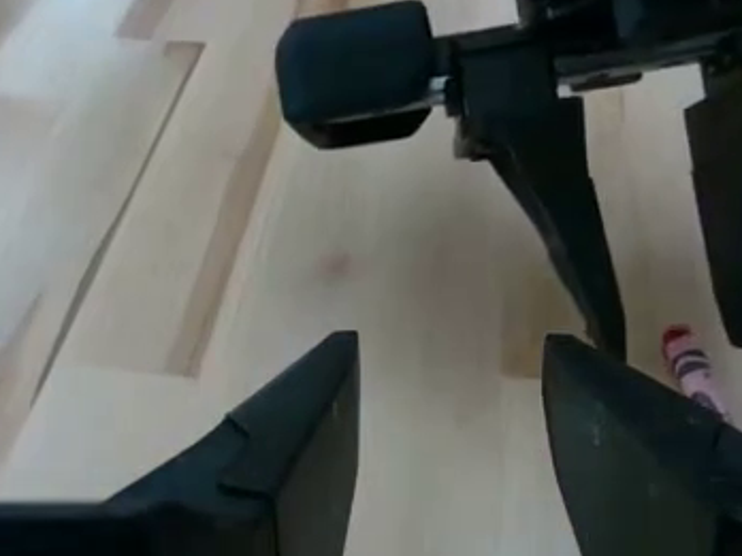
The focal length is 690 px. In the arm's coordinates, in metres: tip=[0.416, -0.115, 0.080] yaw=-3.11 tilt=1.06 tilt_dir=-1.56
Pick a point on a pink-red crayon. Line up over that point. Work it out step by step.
Pink-red crayon: pixel (687, 361)
Going straight down, the gripper lands at: (419, 536)
Offset right in the picture ≈ 0.078 m
Offset up in the picture ≈ 0.047 m
Picture right, in the arm's axes = (cos(yaw), sin(yaw)) = (cos(-3.11), sin(-3.11)) = (-1.000, -0.032)
Picture up, in the arm's axes = (-sin(yaw), cos(yaw)) = (0.032, -1.000)
Move = offset right · picture right + offset up · picture up = 0.078 · (-1.000, -0.032) + 0.047 · (0.032, -1.000) = (-0.076, -0.049) m
New position = tip + move = (0.416, -0.115) + (-0.076, -0.049) = (0.340, -0.164) m
Length of the move = √((-0.076)² + (-0.049)²) = 0.090 m
Lined up before moving (within 0.02 m)? 0.090 ≥ 0.02, so no
